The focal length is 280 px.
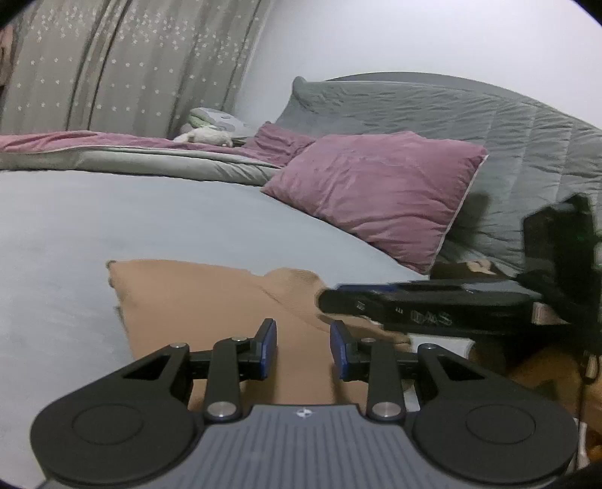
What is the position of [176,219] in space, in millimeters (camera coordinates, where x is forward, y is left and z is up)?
(496, 245, 79)

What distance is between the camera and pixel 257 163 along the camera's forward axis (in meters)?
1.05

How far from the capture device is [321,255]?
0.54 metres

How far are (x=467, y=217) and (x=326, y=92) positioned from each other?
1.04 m

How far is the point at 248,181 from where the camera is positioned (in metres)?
1.01

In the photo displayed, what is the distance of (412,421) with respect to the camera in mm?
56

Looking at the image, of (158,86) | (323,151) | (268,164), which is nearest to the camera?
(323,151)

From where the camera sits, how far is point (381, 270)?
556 mm

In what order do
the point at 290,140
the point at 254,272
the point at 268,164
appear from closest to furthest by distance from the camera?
the point at 254,272, the point at 268,164, the point at 290,140

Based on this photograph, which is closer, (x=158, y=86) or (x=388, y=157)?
(x=388, y=157)

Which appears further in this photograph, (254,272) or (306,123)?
(306,123)

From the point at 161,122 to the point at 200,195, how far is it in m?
1.68

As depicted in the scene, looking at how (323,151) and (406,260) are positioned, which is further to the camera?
(323,151)

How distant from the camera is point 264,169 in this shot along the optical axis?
1055mm

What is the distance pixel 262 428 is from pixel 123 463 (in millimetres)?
32

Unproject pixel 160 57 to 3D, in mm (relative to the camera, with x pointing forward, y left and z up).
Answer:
(1545, 1124, 1586)

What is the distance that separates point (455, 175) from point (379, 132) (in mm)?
544

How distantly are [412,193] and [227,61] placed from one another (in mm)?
2280

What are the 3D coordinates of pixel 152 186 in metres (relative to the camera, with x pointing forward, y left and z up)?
(0.669, 0.415, 0.203)

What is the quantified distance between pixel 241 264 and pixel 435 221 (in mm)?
451

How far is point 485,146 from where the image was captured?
0.67 meters

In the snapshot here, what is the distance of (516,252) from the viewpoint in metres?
0.56

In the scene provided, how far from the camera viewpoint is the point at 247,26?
1.84 metres
